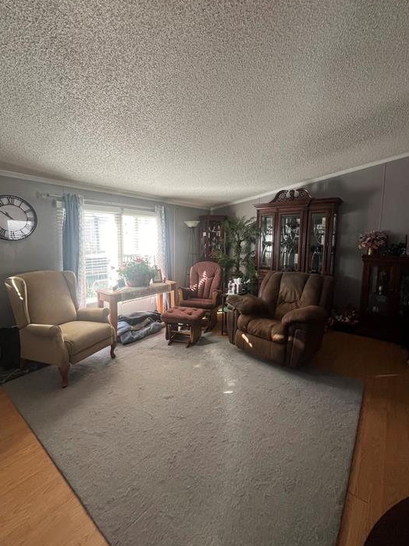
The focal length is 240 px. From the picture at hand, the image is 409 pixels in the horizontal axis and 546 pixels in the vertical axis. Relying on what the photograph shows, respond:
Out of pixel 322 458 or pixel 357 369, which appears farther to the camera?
pixel 357 369

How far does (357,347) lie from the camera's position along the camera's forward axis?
325 centimetres

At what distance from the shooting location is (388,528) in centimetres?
67

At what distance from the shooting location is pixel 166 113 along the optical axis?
1.77m

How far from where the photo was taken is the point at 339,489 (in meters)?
1.41

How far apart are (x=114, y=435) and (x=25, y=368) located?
4.99ft

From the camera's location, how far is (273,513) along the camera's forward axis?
1.30m

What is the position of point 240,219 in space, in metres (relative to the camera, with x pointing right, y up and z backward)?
(0.74, 1.11, -4.96)

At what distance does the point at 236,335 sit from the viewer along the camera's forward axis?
9.82 feet

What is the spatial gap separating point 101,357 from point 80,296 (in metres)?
0.99

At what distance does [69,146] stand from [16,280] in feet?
4.81

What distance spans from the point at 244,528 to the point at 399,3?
101 inches

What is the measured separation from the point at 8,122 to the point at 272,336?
2.93 meters

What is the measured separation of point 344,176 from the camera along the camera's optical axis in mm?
3883

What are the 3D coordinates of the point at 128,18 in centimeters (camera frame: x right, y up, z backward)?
(-33, 109, -102)

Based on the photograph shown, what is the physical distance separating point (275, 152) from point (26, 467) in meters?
3.38

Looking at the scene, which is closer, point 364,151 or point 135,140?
point 135,140

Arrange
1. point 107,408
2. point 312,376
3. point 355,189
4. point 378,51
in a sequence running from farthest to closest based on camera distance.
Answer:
point 355,189
point 312,376
point 107,408
point 378,51

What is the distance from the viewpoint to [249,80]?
1472 millimetres

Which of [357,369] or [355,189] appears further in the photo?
[355,189]

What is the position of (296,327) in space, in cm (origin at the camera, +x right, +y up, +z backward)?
(94, -55, -249)

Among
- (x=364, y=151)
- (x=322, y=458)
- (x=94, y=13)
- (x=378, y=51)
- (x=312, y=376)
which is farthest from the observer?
(x=364, y=151)

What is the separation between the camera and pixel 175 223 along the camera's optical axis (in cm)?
493
